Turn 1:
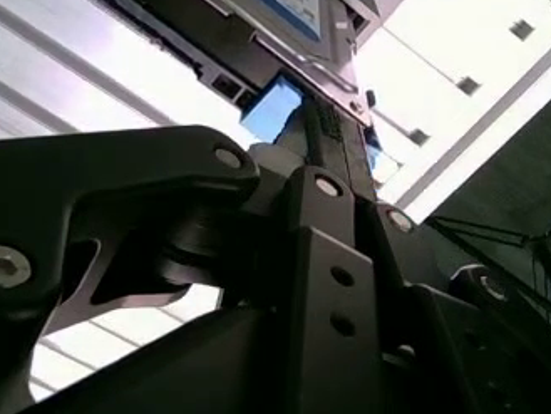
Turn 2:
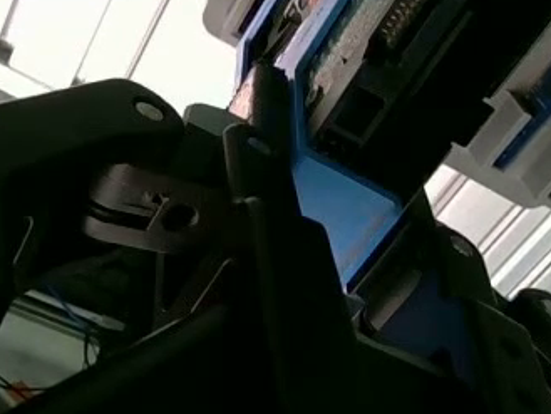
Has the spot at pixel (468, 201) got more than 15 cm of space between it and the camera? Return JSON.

{"estimate": true}

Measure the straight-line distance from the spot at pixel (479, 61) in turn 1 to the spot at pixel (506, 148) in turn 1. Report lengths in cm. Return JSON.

{"estimate_cm": 97.8}

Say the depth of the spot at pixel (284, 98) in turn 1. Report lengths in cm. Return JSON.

{"estimate_cm": 19.4}

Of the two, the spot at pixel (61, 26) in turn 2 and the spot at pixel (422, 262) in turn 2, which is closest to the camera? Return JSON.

{"estimate": "spot at pixel (422, 262) in turn 2"}

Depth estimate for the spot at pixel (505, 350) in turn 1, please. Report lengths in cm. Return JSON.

{"estimate_cm": 9.3}

